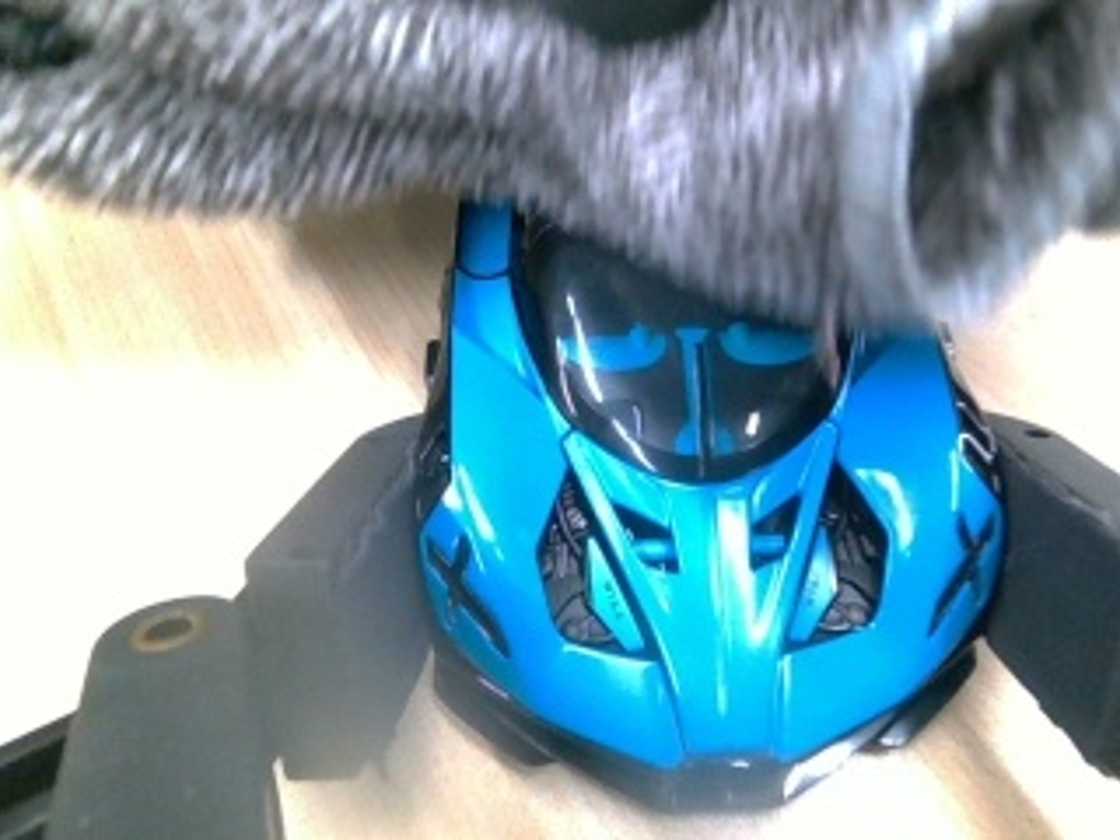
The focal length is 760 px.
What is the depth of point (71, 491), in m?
0.113
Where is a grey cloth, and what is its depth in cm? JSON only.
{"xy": [838, 155], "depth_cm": 6.3}
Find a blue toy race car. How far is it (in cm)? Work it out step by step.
Position in the image: (708, 481)
Endpoints: (417, 456), (973, 623)
Size in the image = √((973 - 417)² + (623 - 456)²) = 581 px
Real size ≈ 5.7 cm
Distance = focal length × real size / size in the image = 760 × 5.7 / 581 = 7.5 cm
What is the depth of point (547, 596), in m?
0.071
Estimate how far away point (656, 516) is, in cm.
7.3
